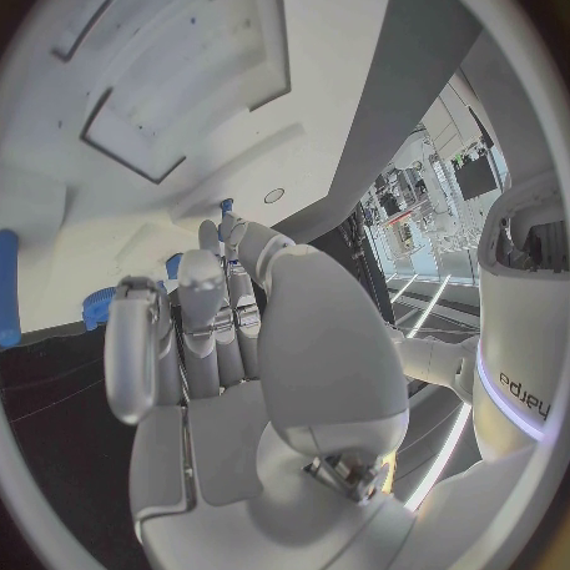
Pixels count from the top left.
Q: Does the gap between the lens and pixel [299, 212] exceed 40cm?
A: no
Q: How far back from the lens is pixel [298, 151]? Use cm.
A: about 12.0cm
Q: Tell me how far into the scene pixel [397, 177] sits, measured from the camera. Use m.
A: about 2.648m
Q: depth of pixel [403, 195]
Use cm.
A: about 272.3cm
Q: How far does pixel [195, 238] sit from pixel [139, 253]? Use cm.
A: about 5.7cm
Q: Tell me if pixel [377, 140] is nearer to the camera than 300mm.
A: yes
